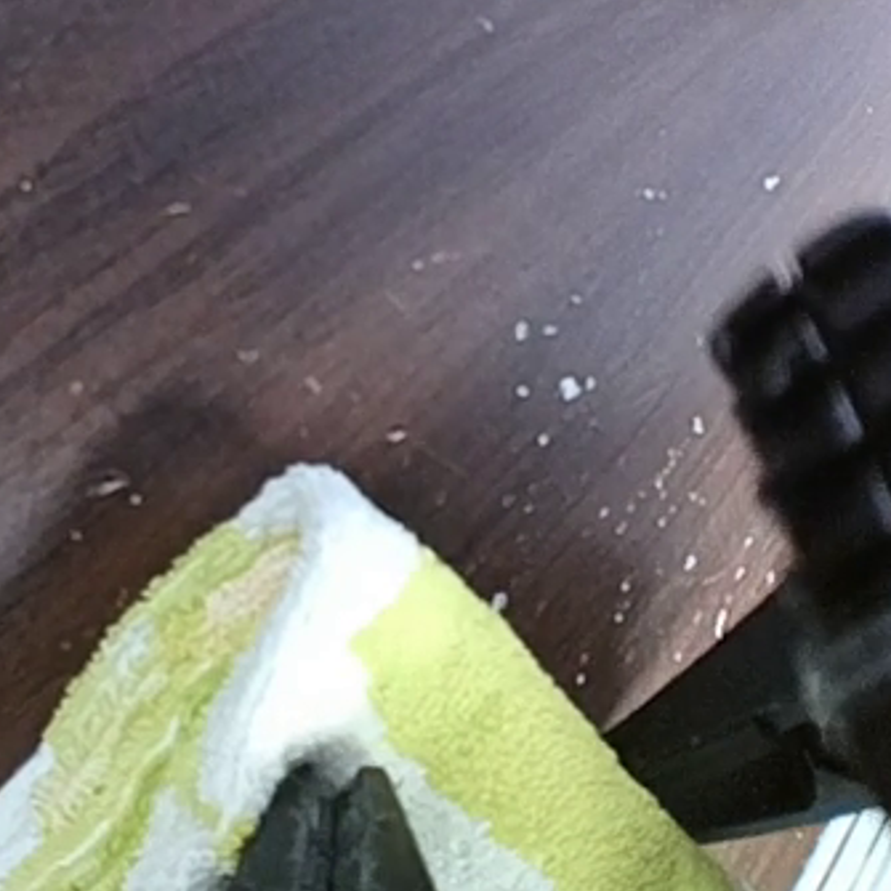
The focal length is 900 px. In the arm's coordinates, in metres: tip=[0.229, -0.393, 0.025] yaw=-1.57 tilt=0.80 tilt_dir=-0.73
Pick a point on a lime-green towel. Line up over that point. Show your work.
Lime-green towel: at (312, 636)
Going straight down, the gripper lands at: (237, 756)
Gap right in the image ≈ -0.007 m (measured in the arm's xy plane; from this camera angle, the point appears right of the landing spot)
Gap up in the image ≈ 0.023 m
Image right, in the arm's axes = (cos(yaw), sin(yaw)) = (cos(-1.57), sin(-1.57)) = (0.001, -1.000)
Image up, in the arm's axes = (-sin(yaw), cos(yaw)) = (1.000, 0.001)
Move = gap right × image right + gap up × image up = -0.007 × (0.001, -1.000) + 0.023 × (1.000, 0.001) = (0.023, 0.007) m
Target = tip + move = (0.229, -0.393) + (0.023, 0.007) = (0.252, -0.386) m
Distance to move = √(0.023² + 0.007²) = 0.024 m
Lined up to begin with (within 0.02 m)? 0.024 ≥ 0.02, so no
